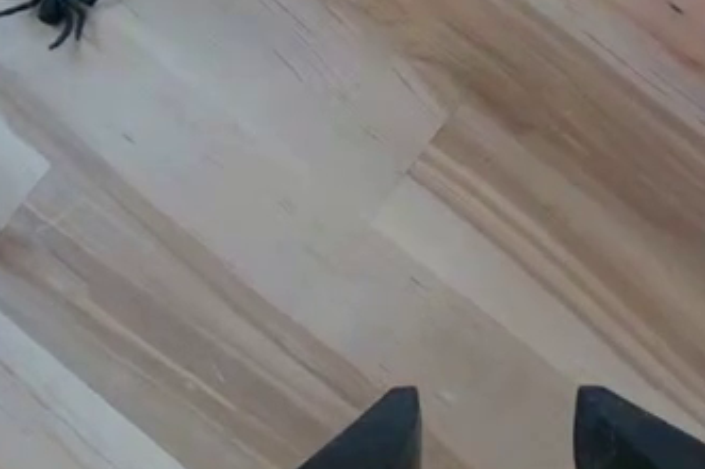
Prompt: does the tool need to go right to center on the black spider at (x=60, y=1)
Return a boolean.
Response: False

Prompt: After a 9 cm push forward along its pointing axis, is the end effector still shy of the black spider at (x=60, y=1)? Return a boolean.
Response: True

